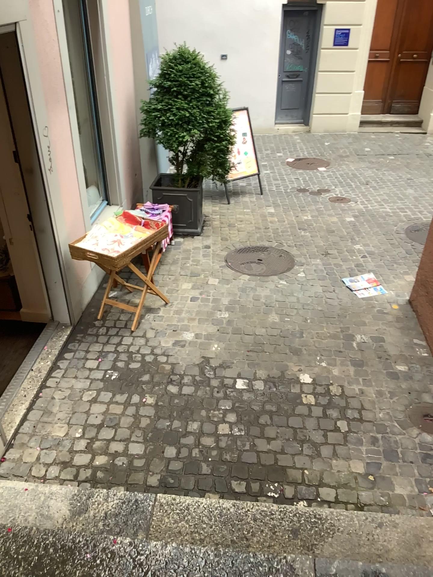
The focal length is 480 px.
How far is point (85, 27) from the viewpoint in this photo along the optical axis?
4.27m

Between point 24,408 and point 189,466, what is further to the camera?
point 24,408

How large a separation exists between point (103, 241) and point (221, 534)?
2.30 m

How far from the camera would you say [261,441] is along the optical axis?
296 cm

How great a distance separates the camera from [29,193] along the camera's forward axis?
3.34 metres

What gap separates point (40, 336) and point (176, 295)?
3.98ft

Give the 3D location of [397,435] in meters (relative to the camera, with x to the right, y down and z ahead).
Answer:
(1.13, 0.95, 2.99)

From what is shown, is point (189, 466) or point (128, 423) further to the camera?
point (128, 423)

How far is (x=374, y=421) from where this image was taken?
3.09 metres

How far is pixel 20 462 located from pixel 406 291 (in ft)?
11.3

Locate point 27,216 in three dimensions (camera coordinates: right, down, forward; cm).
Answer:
(-135, -47, 345)

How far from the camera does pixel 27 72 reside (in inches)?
119

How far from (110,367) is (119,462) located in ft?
2.78

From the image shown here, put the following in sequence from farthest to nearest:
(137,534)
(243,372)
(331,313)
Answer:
(331,313)
(243,372)
(137,534)

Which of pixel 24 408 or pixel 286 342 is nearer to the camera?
pixel 24 408

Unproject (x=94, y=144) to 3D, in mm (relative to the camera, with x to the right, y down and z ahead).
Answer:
(-1207, -1379, 4801)

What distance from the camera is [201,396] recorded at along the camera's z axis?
3279 millimetres

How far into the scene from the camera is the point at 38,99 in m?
3.11

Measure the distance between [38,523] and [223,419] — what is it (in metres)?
1.24

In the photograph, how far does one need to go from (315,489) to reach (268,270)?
2439mm

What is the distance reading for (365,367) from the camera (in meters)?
3.53

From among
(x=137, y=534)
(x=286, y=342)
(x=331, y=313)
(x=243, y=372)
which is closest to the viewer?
(x=137, y=534)

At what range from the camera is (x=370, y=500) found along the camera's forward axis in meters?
2.57
